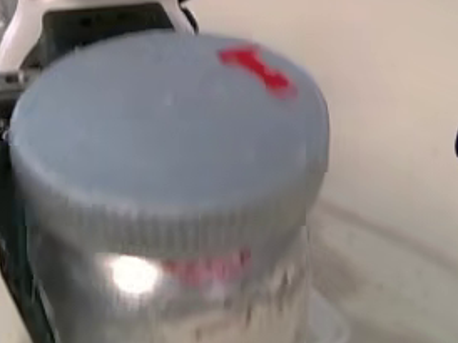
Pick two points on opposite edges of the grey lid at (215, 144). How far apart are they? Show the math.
Physical span ≈ 4.5 cm
Edges: (10, 144), (328, 144)
Span in pixels = 328 − 10 = 318 px
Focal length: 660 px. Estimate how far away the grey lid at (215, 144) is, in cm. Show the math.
Depth = focal length × physical span ÷ span in pixels = 660 × 4.5 ÷ 318 = 9.3 cm
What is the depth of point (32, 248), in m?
0.099
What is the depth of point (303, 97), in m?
0.101
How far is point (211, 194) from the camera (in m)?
0.083
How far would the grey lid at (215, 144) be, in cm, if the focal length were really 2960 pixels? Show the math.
Depth = focal length × physical span ÷ span in pixels = 2960 × 4.5 ÷ 318 = 41.9 cm
